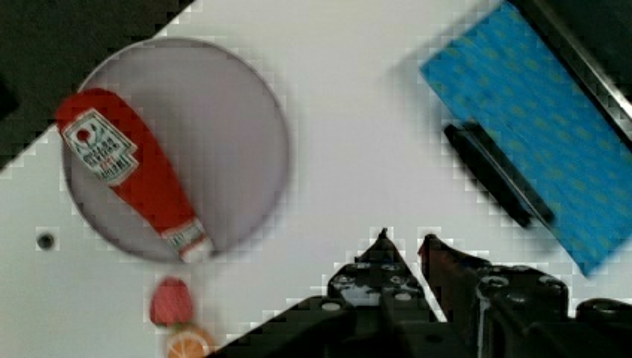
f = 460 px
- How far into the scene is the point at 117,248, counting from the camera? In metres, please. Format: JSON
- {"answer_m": 0.408}
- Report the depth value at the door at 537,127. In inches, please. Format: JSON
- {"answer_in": 15.9}
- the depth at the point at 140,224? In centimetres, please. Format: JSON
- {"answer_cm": 40.5}
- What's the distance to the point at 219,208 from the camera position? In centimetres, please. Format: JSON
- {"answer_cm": 41.1}
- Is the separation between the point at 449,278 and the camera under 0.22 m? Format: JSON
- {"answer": true}
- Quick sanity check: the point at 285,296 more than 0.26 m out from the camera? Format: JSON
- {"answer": true}
